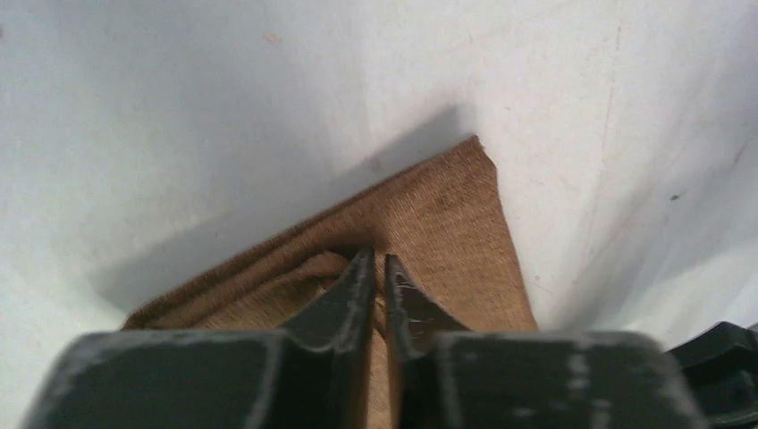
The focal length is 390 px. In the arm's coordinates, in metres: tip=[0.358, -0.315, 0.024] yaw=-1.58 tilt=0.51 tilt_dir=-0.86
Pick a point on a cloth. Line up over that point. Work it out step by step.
Cloth: pixel (427, 216)
Spot straight below the gripper: (366, 246)
Error right in the picture: about 0.023 m
Error up in the picture: about 0.013 m
Picture right, in the arm's axes = (cos(yaw), sin(yaw)) = (cos(-1.58), sin(-1.58)) = (-0.009, -1.000)
Picture up, in the arm's axes = (-sin(yaw), cos(yaw)) = (1.000, -0.009)
Move = error right * picture right + error up * picture up = 0.023 * (-0.009, -1.000) + 0.013 * (1.000, -0.009) = (0.013, -0.023) m
Goal = tip + move = (0.358, -0.315) + (0.013, -0.023) = (0.371, -0.338) m
Distance to move = sqrt(0.013^2 + (-0.023)^2) = 0.026 m
Already lined up (within 0.02 m)? 0.026 >= 0.02, so no
